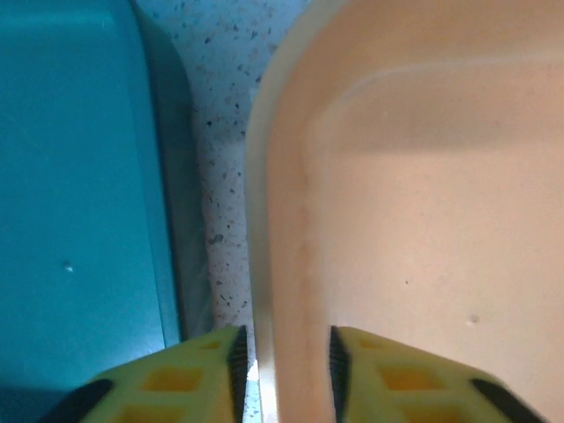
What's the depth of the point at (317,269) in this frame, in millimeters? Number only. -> 155
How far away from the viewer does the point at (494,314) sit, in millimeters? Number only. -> 153
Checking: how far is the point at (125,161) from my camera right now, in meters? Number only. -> 0.150
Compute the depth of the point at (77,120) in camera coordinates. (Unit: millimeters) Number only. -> 148
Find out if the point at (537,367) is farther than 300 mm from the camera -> nope
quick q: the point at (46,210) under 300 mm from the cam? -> yep
